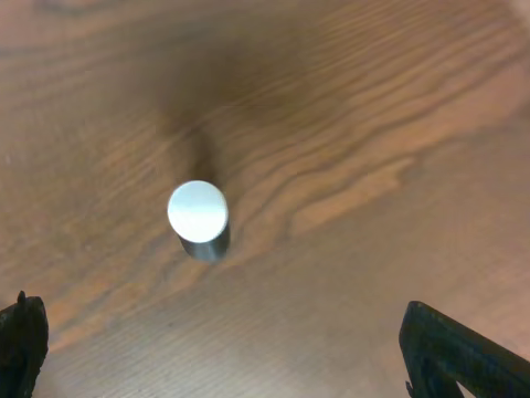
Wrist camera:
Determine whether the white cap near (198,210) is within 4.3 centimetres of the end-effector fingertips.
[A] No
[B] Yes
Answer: A
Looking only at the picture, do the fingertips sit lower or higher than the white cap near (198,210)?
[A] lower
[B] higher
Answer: A
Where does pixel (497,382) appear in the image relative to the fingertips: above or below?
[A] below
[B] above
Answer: A
